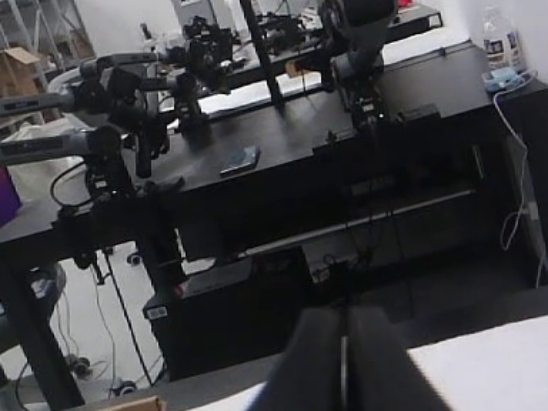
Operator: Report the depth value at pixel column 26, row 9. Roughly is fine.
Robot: approximately 556 centimeters
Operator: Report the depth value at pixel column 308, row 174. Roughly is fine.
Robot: approximately 133 centimeters
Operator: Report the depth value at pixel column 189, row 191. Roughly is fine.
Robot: approximately 134 centimeters
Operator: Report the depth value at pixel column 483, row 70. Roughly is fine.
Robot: approximately 154 centimeters
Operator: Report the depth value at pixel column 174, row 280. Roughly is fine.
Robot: approximately 189 centimeters
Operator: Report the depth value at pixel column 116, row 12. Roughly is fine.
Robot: approximately 584 centimeters
